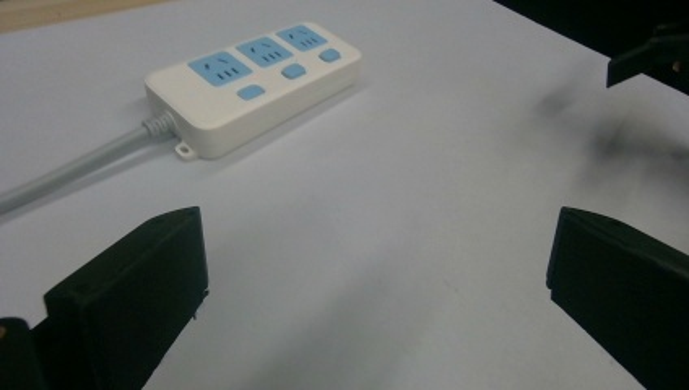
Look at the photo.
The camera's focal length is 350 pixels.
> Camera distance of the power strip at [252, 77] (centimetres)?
That's 25.5 cm.
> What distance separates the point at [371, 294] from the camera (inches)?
Somewhere near 8.0 in.
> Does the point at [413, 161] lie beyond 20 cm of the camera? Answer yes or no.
yes
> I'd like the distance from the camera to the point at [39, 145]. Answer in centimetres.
Estimated at 22.1 cm.
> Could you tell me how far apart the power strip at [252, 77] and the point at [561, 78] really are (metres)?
About 0.366 m, straight-line.
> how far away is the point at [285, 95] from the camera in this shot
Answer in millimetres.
Roughly 252 mm from the viewpoint.
